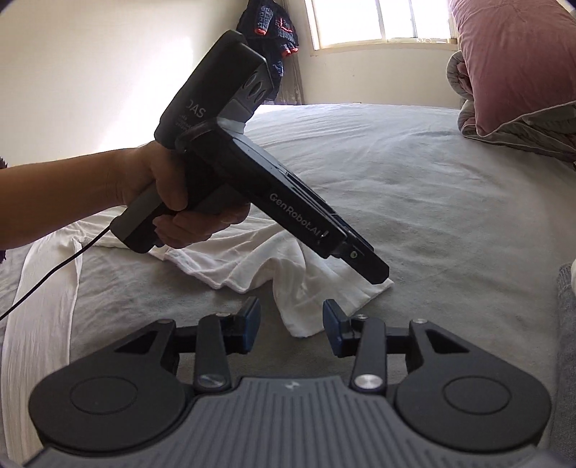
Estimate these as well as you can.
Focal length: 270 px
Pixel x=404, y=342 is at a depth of 84 millimetres.
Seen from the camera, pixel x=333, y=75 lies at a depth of 2220 millimetres.
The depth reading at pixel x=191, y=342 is 82 millimetres.
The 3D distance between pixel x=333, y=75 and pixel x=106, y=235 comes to 2524 millimetres.
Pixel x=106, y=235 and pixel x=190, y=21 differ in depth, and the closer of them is pixel x=106, y=235.
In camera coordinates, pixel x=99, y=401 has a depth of 40 millimetres.
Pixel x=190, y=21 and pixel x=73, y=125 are 1382 millimetres apart.
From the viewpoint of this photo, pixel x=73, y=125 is 1298 millimetres away.
